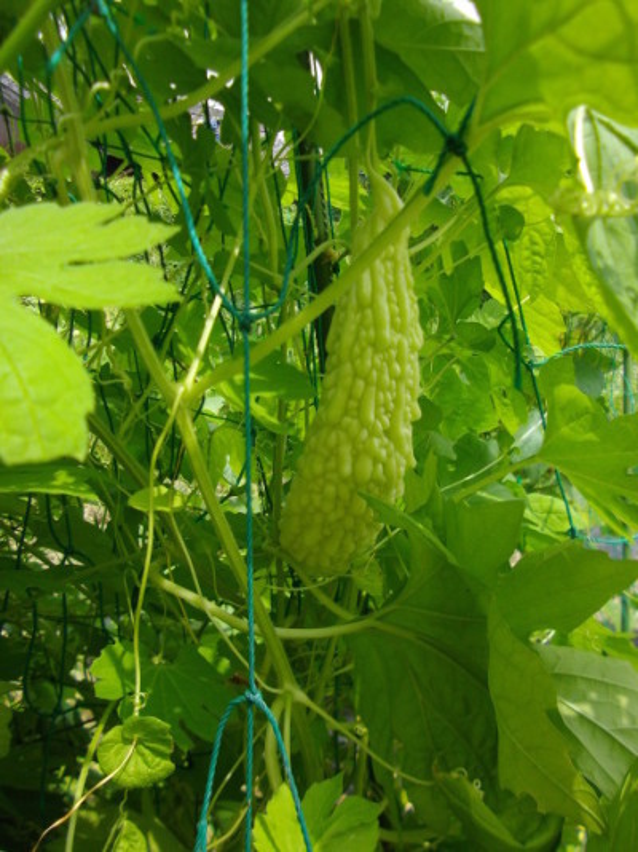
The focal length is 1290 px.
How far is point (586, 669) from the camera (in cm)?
72.3
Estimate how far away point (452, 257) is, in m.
0.829
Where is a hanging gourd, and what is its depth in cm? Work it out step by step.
Position in the image: (361, 406)
Edges: (326, 575), (399, 198)
Size in pixels = √((399 - 326)² + (575 - 198)²) = 384 px
Physical size ≈ 18.6 cm
Distance = focal length × physical size / size in pixels = 1290 × 18.6 / 384 = 62.5 cm
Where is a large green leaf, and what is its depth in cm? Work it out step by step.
Position in the image: (428, 685)
Edges: (415, 535), (434, 828)
Size in pixels = √((434 - 415)² + (828 - 535)²) = 294 px
Physical size ≈ 16.4 cm
Distance = focal length × physical size / size in pixels = 1290 × 16.4 / 294 = 72.0 cm
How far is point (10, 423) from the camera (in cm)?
45.4
